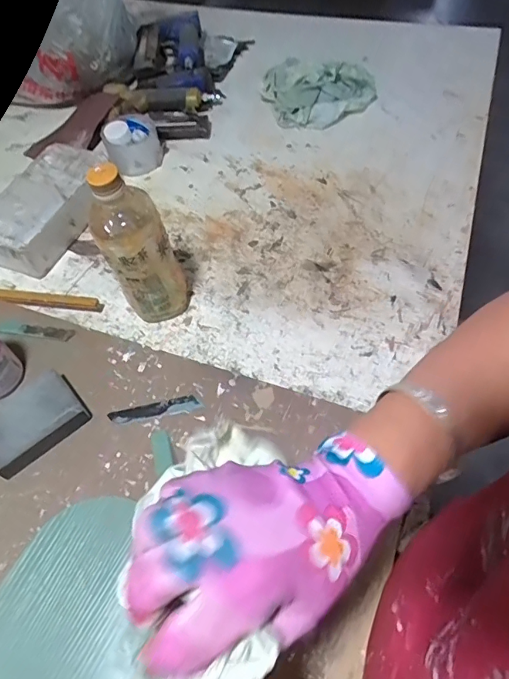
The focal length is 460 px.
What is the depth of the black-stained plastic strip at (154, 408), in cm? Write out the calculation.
Edges: (109, 419), (199, 401)
Real size ≈ 9.9 cm
Size in the image = √((199 - 109)² + (419 - 401)²) = 92 px
Depth = focal length · real size / size in the image = 460 · 9.9 / 92 = 49.5 cm
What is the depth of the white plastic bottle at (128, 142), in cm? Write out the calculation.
Edges: (123, 115), (143, 174)
Real size ≈ 9.7 cm
Size in the image = √((143 - 123)² + (174 - 115)²) = 62 px
Depth = focal length · real size / size in the image = 460 · 9.7 / 62 = 72.0 cm
